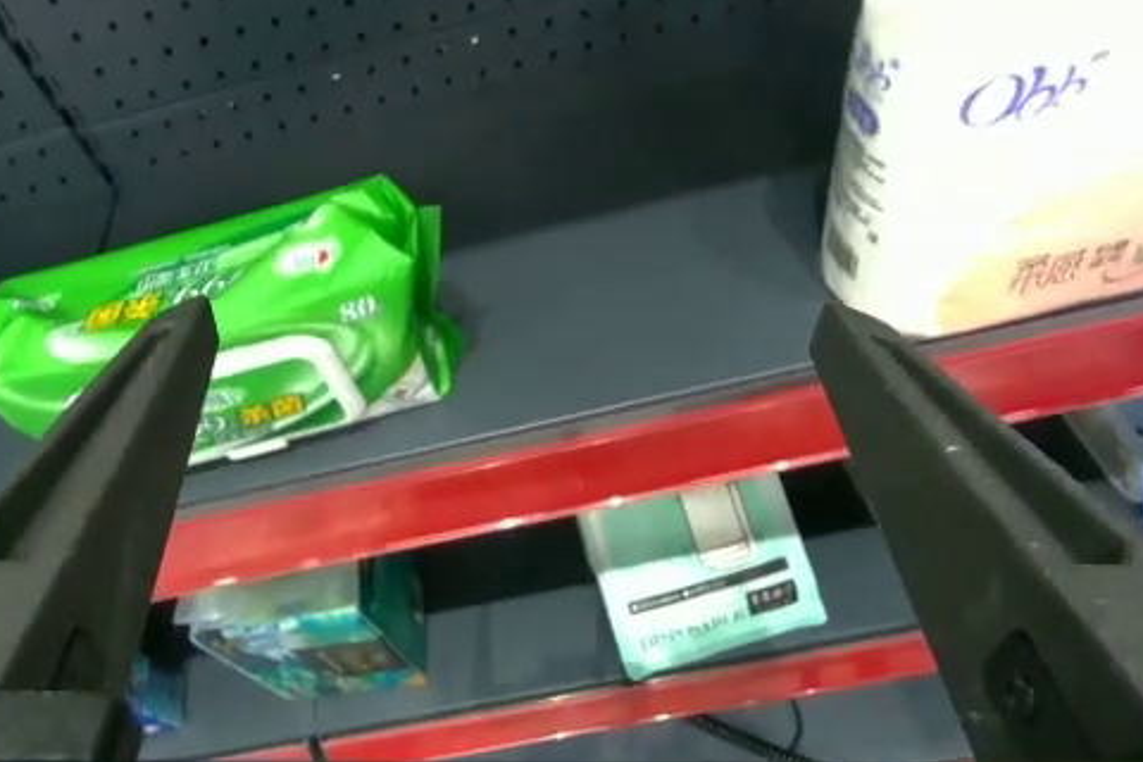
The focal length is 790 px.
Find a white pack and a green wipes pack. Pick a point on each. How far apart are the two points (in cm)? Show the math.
White pack: pixel (1025, 196), depth ≈ 28.9 cm
Green wipes pack: pixel (696, 553), depth ≈ 65.2 cm
Gap in the image plane ≈ 22.0 cm
Depth gap = 65.2 - 28.9 = 36.3 cm
Distance = sqrt(gap in the image plane^2 + depth gap^2) = sqrt(22.0^2 + 36.3^2) = 42.4 cm
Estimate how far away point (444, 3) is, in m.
0.501
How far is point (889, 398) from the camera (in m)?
0.109
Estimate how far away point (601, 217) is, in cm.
44.0
